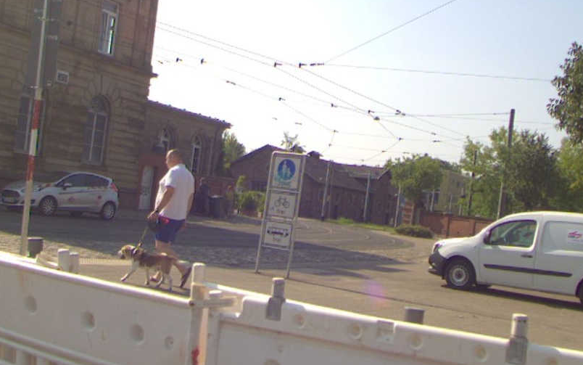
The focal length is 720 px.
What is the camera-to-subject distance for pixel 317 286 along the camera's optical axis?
39.3 feet

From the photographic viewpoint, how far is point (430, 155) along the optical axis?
5682 centimetres

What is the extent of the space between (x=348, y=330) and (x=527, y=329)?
348 centimetres

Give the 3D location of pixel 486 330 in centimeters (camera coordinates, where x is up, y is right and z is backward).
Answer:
(-183, 250, -928)

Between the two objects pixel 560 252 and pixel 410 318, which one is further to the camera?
pixel 560 252

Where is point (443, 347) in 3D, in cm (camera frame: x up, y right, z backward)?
(-166, 159, -756)

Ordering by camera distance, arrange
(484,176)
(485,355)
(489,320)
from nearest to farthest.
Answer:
1. (485,355)
2. (489,320)
3. (484,176)

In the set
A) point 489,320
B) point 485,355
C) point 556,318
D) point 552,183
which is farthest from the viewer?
point 552,183

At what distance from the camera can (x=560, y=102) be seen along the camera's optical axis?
21618 millimetres

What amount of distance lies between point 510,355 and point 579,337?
2939mm

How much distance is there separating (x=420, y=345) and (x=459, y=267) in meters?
8.08

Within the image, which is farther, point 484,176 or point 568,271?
point 484,176

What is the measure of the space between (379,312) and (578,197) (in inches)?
2490

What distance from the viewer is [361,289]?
498 inches

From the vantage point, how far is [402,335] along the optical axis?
7916 mm

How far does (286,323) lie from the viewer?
7.67 metres

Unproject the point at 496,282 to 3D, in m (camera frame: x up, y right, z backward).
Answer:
(-1.97, 4.18, -14.80)

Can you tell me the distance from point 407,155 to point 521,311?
151 ft

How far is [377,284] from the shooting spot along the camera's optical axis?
14169mm

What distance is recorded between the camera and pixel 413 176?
55.5 m

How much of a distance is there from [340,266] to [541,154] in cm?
2975

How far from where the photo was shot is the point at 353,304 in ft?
33.6

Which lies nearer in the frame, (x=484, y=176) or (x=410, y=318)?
(x=410, y=318)
